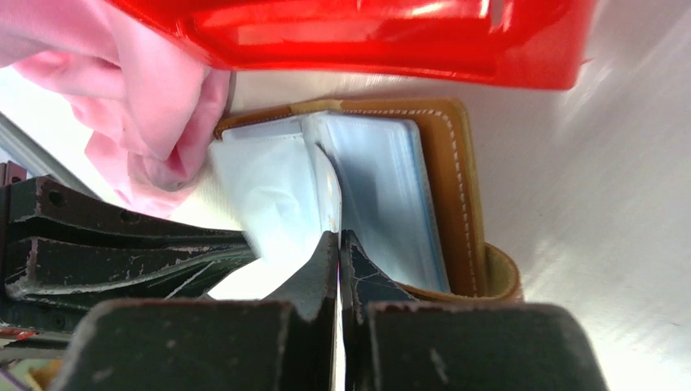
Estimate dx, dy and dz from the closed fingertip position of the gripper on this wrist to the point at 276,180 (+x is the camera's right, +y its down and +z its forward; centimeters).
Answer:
(-3.1, -2.5, 2.3)

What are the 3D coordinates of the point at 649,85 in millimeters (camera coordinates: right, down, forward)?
(78, -29, 90)

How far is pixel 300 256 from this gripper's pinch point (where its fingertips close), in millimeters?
50

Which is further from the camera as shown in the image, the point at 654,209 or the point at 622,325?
the point at 622,325

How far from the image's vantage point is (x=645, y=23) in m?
0.09

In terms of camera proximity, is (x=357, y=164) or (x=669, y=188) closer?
(x=669, y=188)

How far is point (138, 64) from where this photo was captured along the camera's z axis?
0.443 ft

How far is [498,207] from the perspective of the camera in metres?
0.13

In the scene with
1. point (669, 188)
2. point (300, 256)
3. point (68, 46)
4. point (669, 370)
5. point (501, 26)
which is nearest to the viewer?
point (501, 26)

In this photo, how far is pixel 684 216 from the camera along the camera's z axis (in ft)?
0.32

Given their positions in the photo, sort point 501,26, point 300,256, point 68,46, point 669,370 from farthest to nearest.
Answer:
point 300,256 > point 68,46 > point 669,370 > point 501,26

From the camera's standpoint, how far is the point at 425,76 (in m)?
0.09

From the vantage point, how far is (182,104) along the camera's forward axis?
150mm

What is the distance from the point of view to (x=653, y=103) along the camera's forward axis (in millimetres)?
91

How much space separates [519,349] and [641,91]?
95mm

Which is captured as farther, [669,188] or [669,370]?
[669,370]

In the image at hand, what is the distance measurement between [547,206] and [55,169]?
0.56 metres

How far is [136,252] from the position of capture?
0.17 m

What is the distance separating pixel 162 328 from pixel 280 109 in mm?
144

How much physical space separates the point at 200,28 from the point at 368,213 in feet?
0.28

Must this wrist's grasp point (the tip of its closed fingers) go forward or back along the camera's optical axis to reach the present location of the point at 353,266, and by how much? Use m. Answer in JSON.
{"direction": "back", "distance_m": 0.050}

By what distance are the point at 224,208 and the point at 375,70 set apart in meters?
0.18

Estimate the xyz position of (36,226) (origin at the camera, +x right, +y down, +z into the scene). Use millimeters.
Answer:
(-127, 12, 145)

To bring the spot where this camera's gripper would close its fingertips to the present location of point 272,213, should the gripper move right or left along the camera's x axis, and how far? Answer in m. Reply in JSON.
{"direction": "left", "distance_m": 0.036}

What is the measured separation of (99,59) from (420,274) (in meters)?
0.17

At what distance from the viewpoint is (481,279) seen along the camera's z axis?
126 millimetres

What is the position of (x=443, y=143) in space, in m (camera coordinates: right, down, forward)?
(0.032, -0.017, 0.113)
